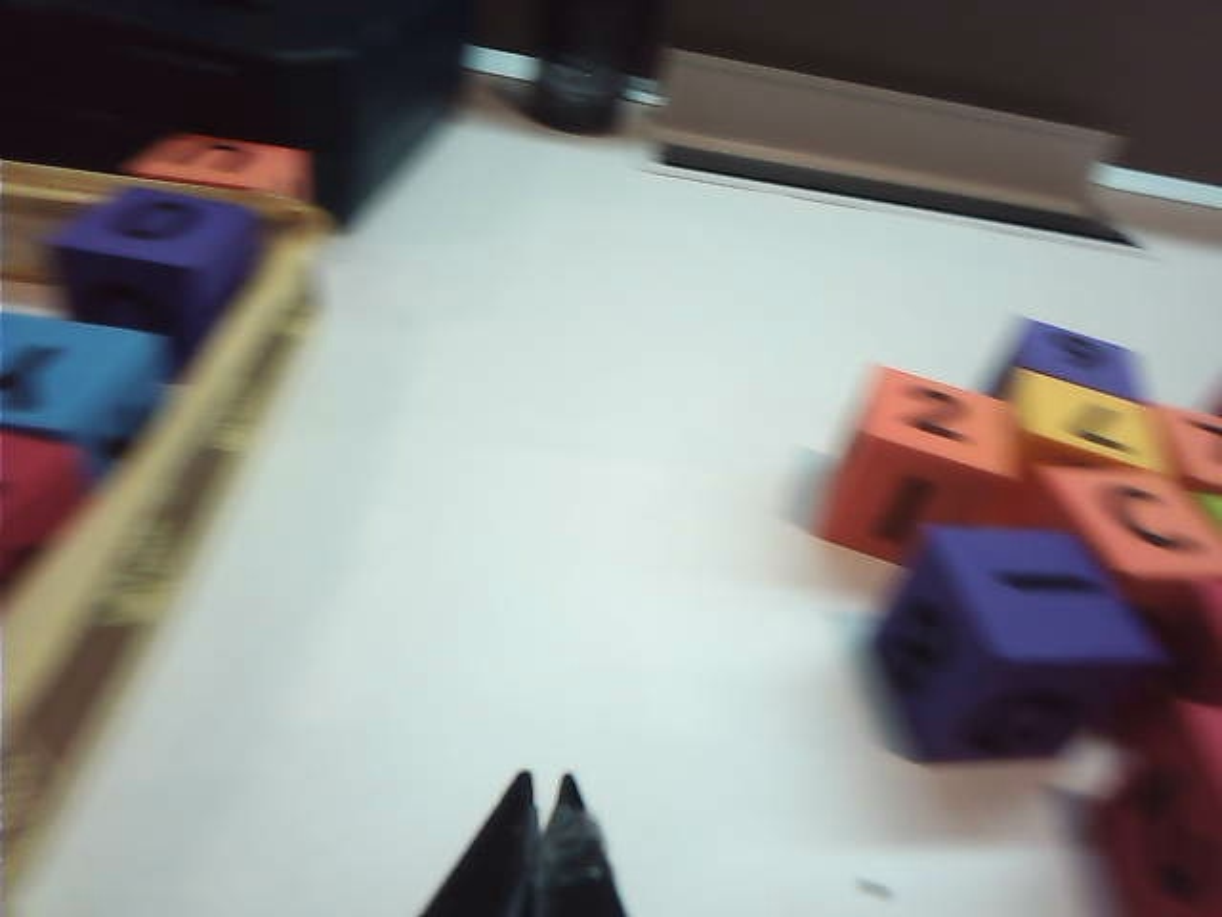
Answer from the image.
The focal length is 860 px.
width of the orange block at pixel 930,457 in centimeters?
5.3 centimeters.
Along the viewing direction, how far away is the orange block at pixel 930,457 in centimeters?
29.1 centimeters.
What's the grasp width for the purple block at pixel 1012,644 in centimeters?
7.2 centimeters.
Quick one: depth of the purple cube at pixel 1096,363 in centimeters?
36.6 centimeters.
